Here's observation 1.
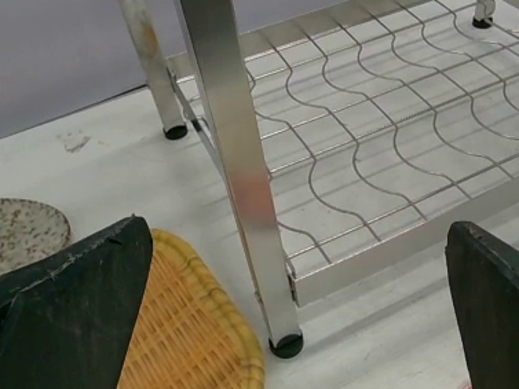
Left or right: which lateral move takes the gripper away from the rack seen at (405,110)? left
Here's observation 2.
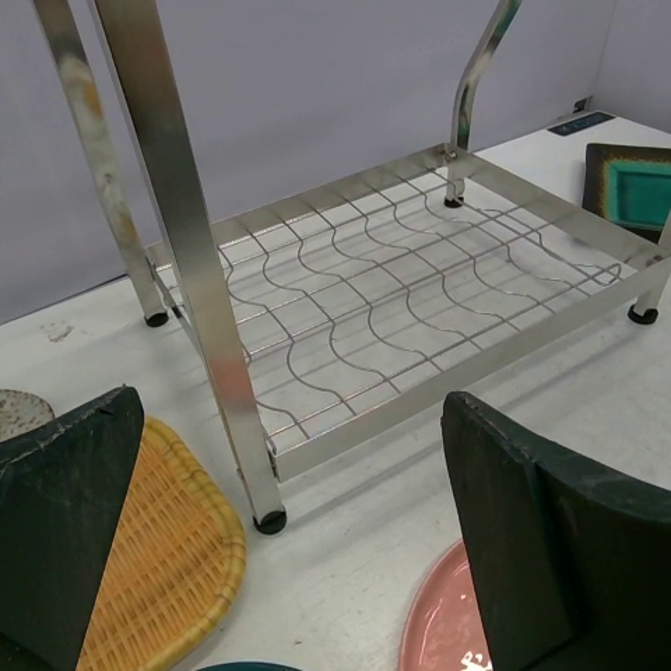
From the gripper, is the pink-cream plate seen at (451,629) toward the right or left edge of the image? right
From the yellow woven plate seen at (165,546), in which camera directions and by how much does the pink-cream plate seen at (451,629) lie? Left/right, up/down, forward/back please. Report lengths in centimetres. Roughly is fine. 18 to the right, 3 down, 4 back
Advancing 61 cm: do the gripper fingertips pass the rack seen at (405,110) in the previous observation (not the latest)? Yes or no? Yes
